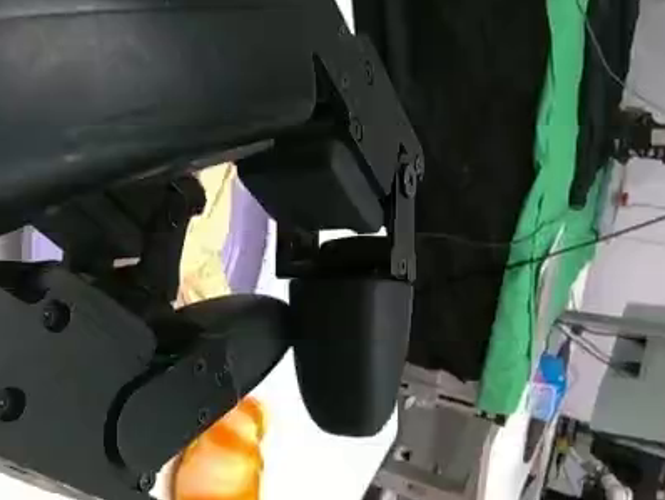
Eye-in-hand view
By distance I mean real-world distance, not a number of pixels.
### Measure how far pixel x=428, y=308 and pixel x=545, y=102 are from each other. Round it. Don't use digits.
fifteen inches

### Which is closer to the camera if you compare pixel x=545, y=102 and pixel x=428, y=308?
pixel x=545, y=102

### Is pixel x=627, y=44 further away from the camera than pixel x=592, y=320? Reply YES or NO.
NO

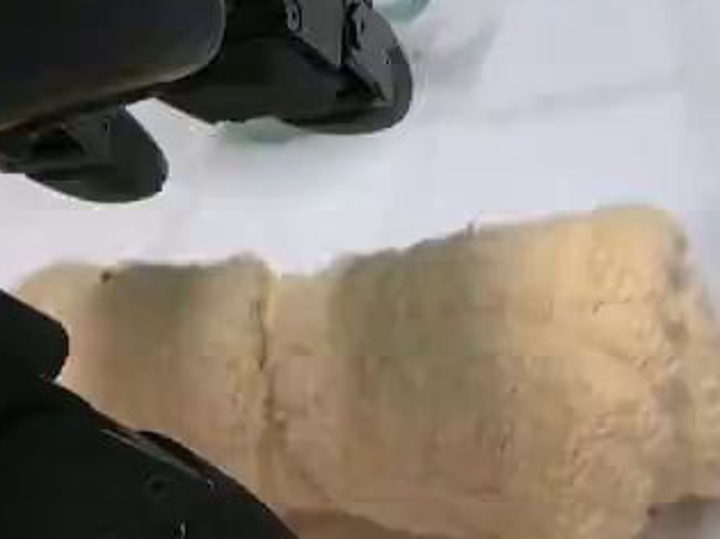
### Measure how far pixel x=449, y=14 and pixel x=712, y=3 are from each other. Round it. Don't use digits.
four inches

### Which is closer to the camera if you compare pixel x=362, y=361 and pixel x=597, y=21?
pixel x=362, y=361

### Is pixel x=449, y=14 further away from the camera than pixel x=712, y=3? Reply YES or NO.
YES

